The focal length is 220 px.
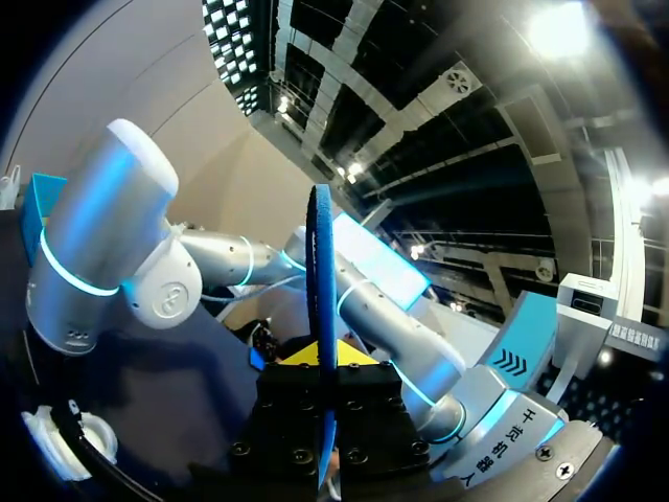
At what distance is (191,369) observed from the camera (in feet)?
1.652

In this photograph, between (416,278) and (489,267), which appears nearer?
(416,278)

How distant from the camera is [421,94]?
4.124m

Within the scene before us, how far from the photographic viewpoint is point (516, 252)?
16.611ft

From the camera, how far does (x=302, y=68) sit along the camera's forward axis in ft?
18.031

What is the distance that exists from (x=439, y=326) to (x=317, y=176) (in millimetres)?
8341

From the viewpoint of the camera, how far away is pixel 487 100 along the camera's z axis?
3067mm

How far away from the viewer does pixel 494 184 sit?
4.562 meters

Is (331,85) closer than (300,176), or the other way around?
(300,176)

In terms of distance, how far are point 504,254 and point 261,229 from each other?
7109mm

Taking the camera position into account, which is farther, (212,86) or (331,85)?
(331,85)

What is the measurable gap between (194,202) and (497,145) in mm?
6112

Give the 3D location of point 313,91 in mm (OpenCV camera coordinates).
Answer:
(-690, -5860, 6272)

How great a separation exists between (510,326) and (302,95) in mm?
9043

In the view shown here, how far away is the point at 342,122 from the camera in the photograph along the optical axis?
6.919 m

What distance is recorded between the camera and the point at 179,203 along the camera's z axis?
2.021 metres

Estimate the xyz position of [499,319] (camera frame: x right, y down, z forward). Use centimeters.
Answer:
(689.9, 262.3, 697.5)

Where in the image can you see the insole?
(321,263)
